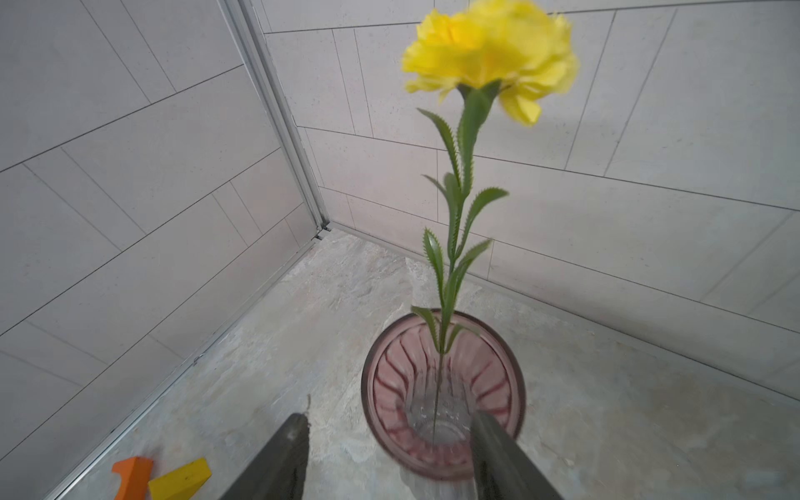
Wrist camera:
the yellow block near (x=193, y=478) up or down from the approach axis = down
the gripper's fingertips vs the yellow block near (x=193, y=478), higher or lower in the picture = higher
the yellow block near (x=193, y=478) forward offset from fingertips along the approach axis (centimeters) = 14.0
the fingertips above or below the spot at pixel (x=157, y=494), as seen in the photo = above
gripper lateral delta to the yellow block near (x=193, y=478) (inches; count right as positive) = -10.1
